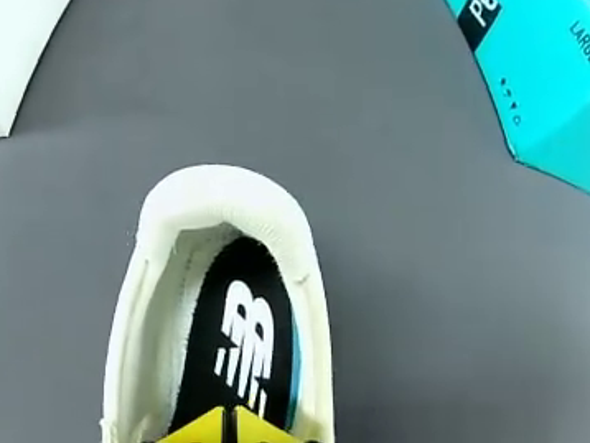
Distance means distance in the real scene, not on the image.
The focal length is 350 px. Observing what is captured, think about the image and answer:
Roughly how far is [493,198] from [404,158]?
0.275ft

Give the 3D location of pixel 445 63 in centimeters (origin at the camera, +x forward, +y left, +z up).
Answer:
(28.6, -14.8, 15.5)

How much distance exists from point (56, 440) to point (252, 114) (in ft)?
0.804

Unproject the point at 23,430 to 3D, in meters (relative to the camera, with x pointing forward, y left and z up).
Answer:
(0.134, 0.163, -0.124)

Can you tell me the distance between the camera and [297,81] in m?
0.241

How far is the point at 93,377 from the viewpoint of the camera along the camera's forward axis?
0.156m

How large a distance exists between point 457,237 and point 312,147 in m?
0.117

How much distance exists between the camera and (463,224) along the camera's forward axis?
230 millimetres

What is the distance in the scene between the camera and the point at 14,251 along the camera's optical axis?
6.60 inches

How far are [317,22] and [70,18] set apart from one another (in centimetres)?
22.6

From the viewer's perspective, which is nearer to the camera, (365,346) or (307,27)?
(365,346)

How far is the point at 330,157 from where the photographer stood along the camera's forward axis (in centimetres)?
22.4

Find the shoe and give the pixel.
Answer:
[220,198]

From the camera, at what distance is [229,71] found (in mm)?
235

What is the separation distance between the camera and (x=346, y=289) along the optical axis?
7.82 inches

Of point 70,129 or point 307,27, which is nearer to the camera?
point 70,129

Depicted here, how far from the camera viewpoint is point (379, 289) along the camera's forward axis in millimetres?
203

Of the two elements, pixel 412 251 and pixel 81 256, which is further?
pixel 412 251
